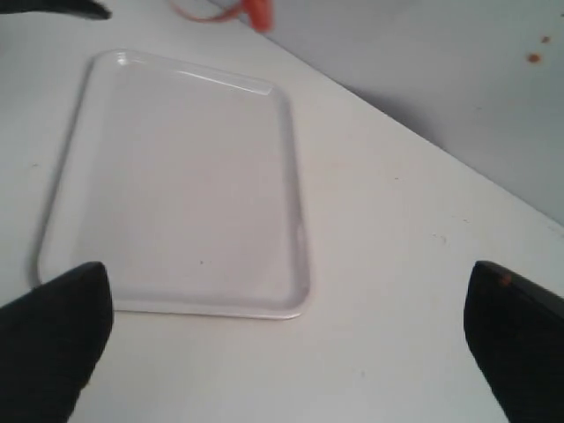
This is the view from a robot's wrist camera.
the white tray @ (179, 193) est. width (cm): 20
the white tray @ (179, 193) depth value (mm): 363
